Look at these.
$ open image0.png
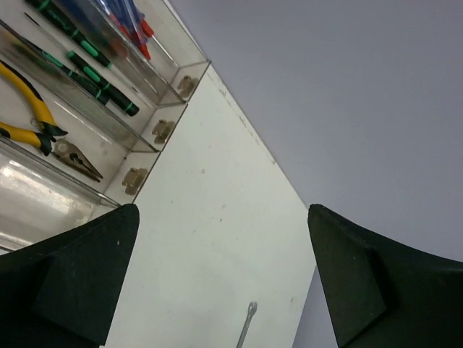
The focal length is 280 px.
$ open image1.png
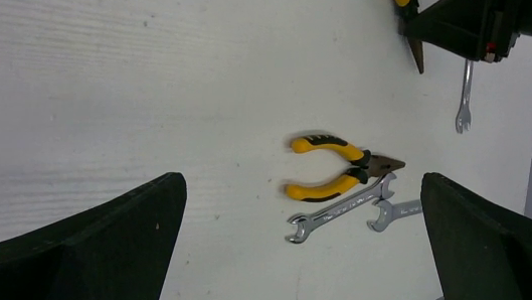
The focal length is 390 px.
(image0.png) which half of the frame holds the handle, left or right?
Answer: Left.
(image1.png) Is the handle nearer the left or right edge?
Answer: Right.
